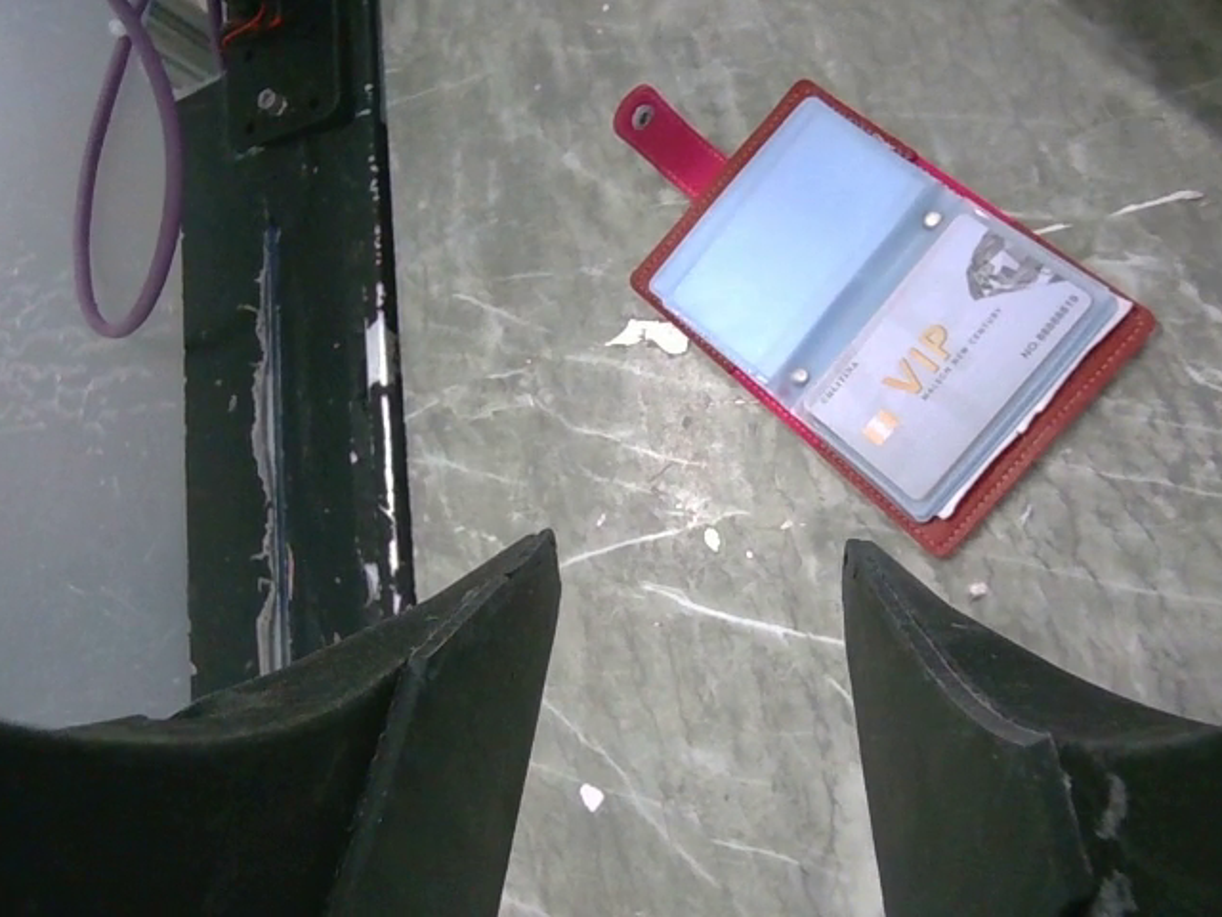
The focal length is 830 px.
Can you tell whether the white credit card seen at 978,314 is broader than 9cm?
No.
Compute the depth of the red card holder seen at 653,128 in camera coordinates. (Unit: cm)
About 31.2cm.
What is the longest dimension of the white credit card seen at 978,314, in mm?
About 88mm.
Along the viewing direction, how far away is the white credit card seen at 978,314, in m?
About 0.274m.
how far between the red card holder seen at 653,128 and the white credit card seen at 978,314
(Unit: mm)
About 140mm.
